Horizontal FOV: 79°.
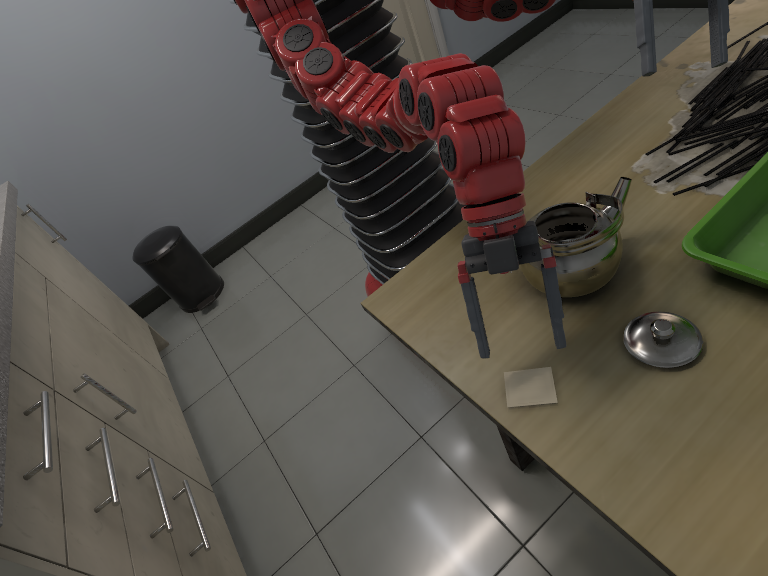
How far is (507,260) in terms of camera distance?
489 millimetres

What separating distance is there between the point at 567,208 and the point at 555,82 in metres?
2.278

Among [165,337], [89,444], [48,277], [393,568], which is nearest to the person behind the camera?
[89,444]

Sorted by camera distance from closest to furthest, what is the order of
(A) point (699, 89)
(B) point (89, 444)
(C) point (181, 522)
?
1. (A) point (699, 89)
2. (B) point (89, 444)
3. (C) point (181, 522)

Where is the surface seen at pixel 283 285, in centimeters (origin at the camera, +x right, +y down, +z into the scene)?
(-47.4, -1.2, 219.1)

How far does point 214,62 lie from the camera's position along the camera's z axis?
2.123 meters

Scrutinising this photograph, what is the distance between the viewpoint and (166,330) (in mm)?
2279

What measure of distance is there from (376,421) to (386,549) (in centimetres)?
38.1

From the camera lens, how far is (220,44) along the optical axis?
6.907 feet

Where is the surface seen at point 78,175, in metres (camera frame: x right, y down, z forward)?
(-1.326, -0.488, 2.016)

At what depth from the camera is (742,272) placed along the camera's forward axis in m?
0.527

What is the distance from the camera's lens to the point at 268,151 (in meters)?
2.437

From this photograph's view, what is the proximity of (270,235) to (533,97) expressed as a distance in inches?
64.40

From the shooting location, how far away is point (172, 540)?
968mm

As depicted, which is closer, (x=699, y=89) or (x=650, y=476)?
(x=650, y=476)

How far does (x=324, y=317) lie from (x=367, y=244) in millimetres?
609

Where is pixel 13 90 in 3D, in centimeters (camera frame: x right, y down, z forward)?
(-142.2, -75.8, 178.3)

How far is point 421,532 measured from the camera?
1225mm

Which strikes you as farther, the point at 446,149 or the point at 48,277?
the point at 48,277

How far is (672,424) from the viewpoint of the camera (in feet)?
1.599

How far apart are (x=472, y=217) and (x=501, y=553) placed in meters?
0.974

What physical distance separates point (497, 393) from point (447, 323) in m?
0.141
